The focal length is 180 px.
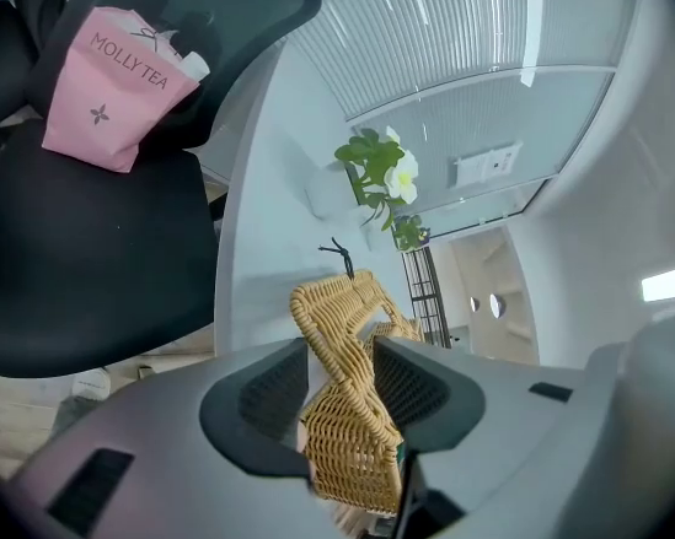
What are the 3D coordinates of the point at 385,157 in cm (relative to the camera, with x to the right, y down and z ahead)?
(5.2, -12.0, 17.4)

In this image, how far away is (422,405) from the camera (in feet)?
0.239

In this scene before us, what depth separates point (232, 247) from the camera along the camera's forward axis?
0.131m

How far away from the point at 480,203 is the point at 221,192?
7.419 feet

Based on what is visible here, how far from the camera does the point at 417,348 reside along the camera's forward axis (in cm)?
9.1

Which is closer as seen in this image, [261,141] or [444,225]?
[261,141]

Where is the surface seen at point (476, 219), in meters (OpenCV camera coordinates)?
(1.738, -0.595, 1.928)

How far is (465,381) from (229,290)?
144 millimetres

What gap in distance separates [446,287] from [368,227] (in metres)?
4.697

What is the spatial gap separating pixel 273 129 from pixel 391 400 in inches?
11.85

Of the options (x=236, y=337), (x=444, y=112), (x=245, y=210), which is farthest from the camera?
(x=444, y=112)

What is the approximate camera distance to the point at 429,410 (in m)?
0.068

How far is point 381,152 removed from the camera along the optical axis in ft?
0.575

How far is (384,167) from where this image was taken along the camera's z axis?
17.6 cm

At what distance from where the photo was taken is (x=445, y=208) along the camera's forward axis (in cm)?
151.6

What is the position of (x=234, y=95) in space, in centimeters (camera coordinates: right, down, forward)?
(-37.0, -60.0, 43.2)

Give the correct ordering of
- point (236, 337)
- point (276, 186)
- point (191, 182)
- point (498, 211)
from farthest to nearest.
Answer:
point (498, 211) > point (191, 182) > point (276, 186) > point (236, 337)

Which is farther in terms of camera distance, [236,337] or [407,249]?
[407,249]

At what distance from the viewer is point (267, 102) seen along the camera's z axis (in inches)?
7.39

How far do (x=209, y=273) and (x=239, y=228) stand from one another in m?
0.317

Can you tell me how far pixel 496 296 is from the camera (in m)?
3.215

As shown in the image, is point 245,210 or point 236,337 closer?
point 236,337

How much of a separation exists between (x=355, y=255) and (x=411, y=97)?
73.3 centimetres
